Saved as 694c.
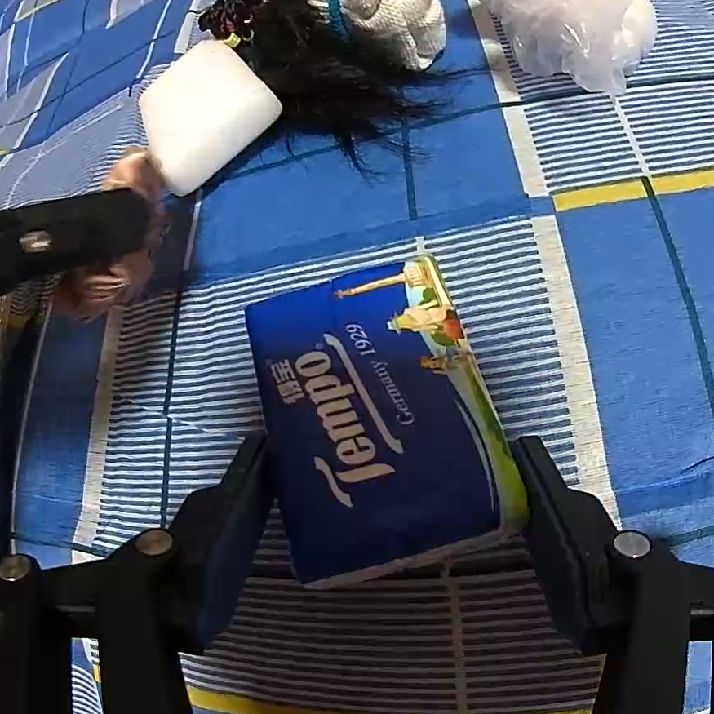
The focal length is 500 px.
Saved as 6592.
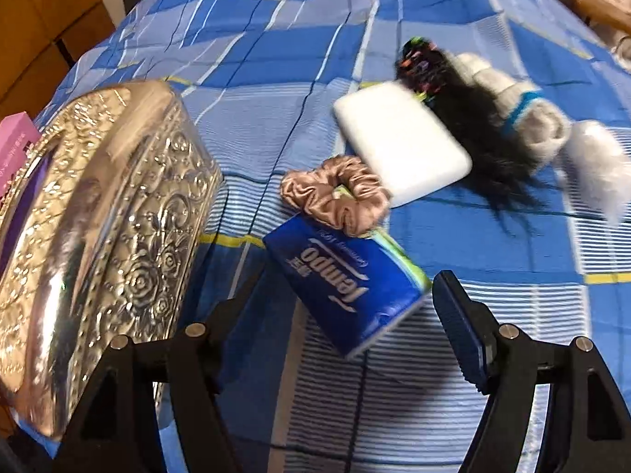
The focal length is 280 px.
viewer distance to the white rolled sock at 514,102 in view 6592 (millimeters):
155
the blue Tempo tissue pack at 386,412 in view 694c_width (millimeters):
50
